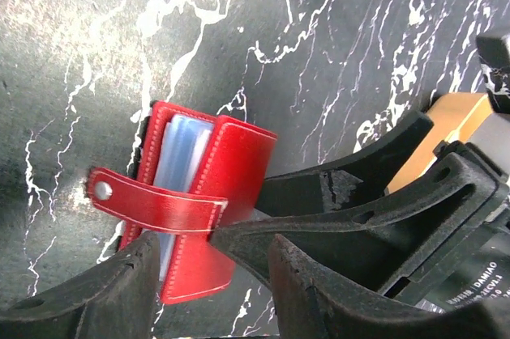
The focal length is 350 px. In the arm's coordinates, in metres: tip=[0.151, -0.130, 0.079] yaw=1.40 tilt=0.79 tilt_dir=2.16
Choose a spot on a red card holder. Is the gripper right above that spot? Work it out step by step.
Red card holder: at (187, 213)
Where the gripper would land: (174, 214)
Gap right in the picture ≈ 0.007 m
Gap up in the picture ≈ -0.001 m
Picture right, in the arm's axes = (cos(yaw), sin(yaw)) = (cos(1.40), sin(1.40)) = (0.170, 0.985)
Picture up, in the arm's axes = (-sin(yaw), cos(yaw)) = (-0.985, 0.170)
Move = gap right · picture right + gap up · picture up = 0.007 · (0.170, 0.985) + (-0.001) · (-0.985, 0.170) = (0.002, 0.007) m
Goal = tip + move = (0.151, -0.130) + (0.002, 0.007) = (0.153, -0.123) m
Distance to move = √(0.002² + 0.007²) = 0.007 m
Lined up (within 0.02 m)? 0.007 < 0.02, so yes
